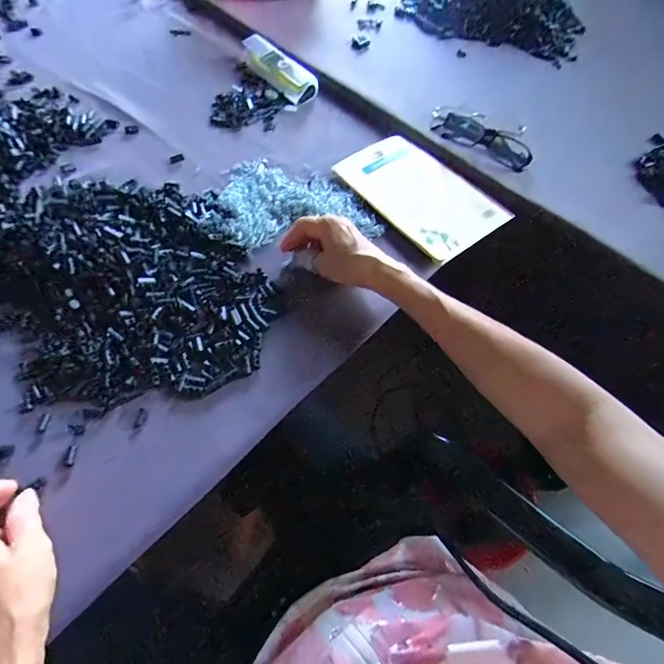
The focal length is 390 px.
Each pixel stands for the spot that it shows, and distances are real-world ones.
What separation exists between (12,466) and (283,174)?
1.421 ft

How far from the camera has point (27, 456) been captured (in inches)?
13.10

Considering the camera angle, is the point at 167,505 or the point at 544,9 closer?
the point at 167,505

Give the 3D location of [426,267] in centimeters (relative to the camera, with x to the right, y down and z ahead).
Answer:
(11.4, -7.7, 46.3)

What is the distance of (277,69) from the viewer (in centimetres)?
62.3

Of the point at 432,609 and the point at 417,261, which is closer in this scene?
the point at 432,609

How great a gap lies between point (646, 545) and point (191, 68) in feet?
2.72

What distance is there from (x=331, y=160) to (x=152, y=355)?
35.9 centimetres

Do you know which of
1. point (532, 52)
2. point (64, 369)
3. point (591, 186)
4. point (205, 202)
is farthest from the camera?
point (591, 186)

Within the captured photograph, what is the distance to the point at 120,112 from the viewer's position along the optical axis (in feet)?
1.88

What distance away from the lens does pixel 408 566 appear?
374mm

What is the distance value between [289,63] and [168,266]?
0.43 metres

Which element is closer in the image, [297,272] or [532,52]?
[297,272]

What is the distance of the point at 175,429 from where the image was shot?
35.0cm

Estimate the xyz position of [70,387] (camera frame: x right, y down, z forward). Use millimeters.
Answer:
(-242, 51, 357)

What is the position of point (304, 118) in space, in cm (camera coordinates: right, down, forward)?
(-4.3, -33.6, 60.6)

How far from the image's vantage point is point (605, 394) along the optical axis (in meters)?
0.31

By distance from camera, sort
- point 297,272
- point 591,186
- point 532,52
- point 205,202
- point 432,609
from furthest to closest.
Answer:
point 591,186, point 532,52, point 205,202, point 297,272, point 432,609

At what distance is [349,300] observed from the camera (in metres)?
0.42

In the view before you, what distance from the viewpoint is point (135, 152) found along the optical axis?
0.54 meters

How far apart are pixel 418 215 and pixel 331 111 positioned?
0.26m

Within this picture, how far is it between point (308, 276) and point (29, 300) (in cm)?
28.9

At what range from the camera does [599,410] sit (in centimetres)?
30.3
